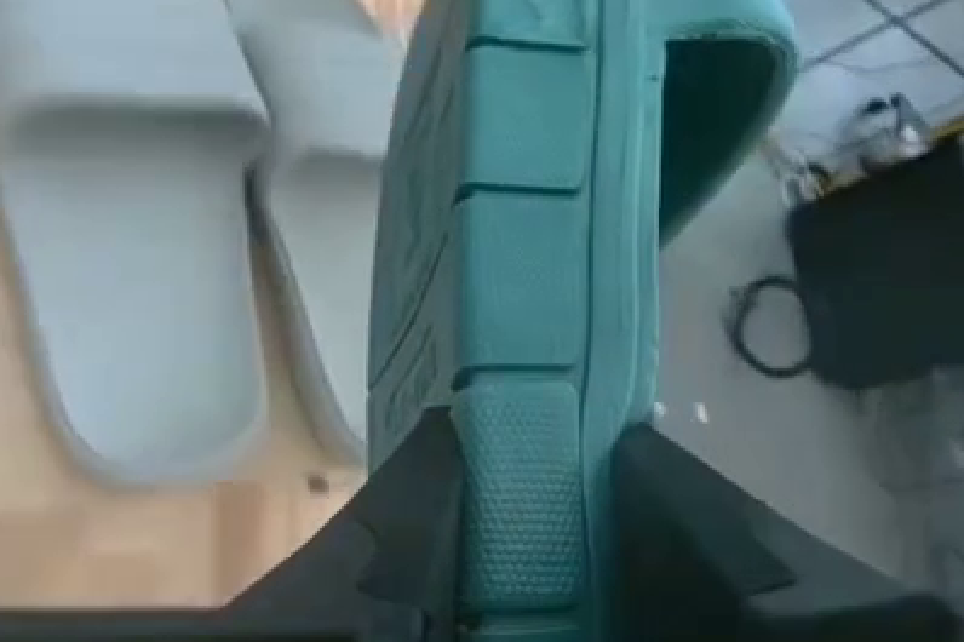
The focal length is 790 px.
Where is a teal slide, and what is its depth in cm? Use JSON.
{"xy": [601, 61], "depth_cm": 11.3}
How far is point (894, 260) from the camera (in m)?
2.25
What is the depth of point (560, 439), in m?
0.09
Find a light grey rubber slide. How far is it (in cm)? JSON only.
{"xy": [107, 73], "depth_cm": 27.4}
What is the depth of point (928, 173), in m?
2.21
